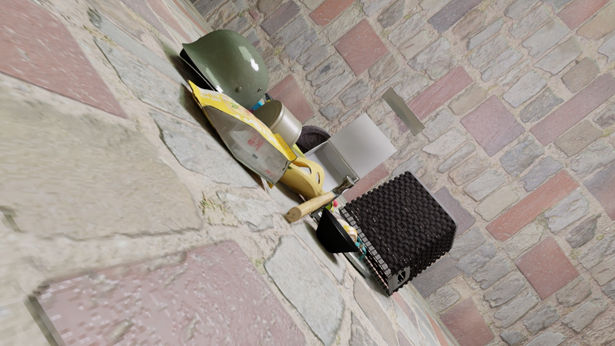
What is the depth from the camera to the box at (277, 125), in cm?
125.4
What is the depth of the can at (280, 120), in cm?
102.8
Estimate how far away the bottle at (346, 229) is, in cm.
109.5
